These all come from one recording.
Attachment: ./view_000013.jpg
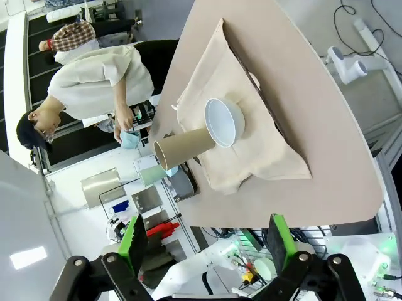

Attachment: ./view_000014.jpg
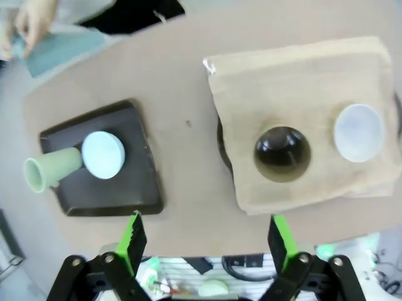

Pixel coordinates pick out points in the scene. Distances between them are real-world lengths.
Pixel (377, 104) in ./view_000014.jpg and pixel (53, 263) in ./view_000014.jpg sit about 3.44 m from each other.
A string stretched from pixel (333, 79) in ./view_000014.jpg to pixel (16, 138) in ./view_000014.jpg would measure 2.66 m.
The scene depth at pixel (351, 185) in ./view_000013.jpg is 0.32 m.
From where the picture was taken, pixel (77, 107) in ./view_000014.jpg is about 0.55 m away.
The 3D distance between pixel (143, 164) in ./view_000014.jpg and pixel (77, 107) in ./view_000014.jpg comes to 0.25 m.
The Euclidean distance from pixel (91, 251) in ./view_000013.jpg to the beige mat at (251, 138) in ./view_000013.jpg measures 4.47 m.
